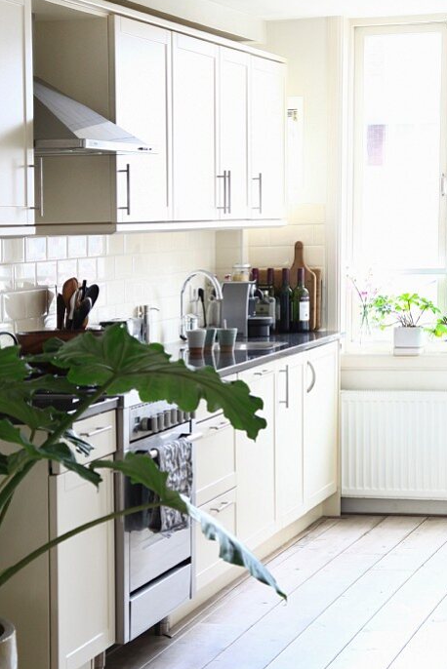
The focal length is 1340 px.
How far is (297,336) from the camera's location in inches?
274

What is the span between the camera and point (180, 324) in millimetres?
6764

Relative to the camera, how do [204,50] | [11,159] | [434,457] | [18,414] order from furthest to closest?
1. [434,457]
2. [204,50]
3. [11,159]
4. [18,414]

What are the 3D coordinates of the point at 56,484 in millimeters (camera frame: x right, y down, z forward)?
(-513, 459, 4076)

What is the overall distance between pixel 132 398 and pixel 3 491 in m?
1.08

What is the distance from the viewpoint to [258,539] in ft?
19.9

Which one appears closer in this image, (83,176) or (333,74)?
(83,176)

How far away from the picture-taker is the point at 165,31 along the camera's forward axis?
567 centimetres

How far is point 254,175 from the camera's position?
676cm

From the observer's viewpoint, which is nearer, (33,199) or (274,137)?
(33,199)

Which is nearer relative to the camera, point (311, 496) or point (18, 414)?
point (18, 414)

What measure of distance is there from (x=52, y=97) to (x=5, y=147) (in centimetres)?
51

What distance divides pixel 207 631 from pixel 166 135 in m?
2.09

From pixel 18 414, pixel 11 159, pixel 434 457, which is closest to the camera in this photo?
pixel 18 414

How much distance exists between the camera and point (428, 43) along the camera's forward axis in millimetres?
7376

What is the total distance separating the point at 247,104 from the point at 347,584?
7.90ft

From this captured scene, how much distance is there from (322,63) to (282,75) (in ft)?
0.87

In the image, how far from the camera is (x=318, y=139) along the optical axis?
733 cm

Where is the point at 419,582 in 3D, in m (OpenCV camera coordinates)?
(0.87, 1.11, 5.91)

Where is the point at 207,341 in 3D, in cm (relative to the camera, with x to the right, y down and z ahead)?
(-8, 3, 626)

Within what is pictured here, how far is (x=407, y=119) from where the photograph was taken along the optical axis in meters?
7.44

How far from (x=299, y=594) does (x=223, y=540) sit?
8.41 feet

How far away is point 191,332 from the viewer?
20.1 feet
